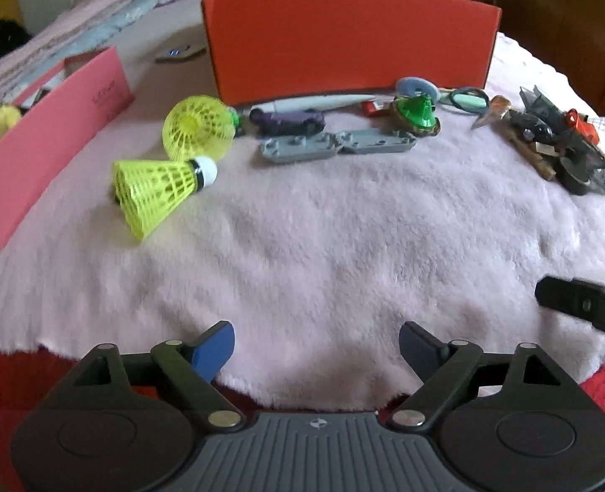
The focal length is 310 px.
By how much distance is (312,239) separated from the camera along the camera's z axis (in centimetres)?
21.5

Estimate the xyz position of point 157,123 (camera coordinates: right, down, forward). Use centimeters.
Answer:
(-17.3, -14.4, 32.2)

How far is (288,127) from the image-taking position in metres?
0.276

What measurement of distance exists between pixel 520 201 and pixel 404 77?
0.186 metres

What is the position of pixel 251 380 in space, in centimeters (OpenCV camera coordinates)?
(-2.9, 7.5, 16.2)

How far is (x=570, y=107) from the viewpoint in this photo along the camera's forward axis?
342 millimetres

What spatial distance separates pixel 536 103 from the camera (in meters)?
0.276

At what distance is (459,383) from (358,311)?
0.377ft

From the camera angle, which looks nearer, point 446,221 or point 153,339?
point 153,339

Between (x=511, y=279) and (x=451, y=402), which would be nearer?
(x=451, y=402)

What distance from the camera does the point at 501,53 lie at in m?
0.464

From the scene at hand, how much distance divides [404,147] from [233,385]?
22.8 centimetres

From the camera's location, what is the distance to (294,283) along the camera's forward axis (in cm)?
19.7

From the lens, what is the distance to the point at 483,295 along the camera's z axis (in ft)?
0.592

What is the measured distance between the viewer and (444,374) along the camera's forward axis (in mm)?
74

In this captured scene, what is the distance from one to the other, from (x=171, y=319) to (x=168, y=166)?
0.112m

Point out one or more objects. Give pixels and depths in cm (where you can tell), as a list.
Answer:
- pink box (47,140)
- pink fleece (332,237): 21.5 cm
- grey strip (337,147): 25.6 cm
- purple car (288,121): 27.3 cm
- orange box (349,44): 26.8 cm

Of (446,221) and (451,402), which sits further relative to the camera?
(446,221)
